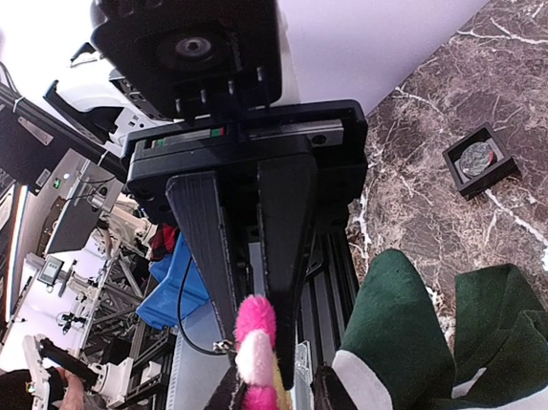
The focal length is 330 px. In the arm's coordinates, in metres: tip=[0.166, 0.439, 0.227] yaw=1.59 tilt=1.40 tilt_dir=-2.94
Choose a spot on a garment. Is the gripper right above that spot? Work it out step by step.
Garment: at (392, 377)
Where the gripper would land: (371, 404)
Error right in the picture ≈ 0.007 m
Error up in the picture ≈ 0.011 m
Picture right, in the arm's axes = (cos(yaw), sin(yaw)) = (cos(1.59), sin(1.59)) = (-0.019, 1.000)
Picture up, in the arm's axes = (-sin(yaw), cos(yaw)) = (-1.000, -0.019)
Move = error right × picture right + error up × picture up = 0.007 × (-0.019, 1.000) + 0.011 × (-1.000, -0.019) = (-0.011, 0.007) m
New position = tip + move = (0.166, 0.439) + (-0.011, 0.007) = (0.155, 0.446) m
Length of the move = √((-0.011)² + 0.007²) = 0.013 m
Lined up (within 0.02 m)? 0.013 < 0.02, so yes
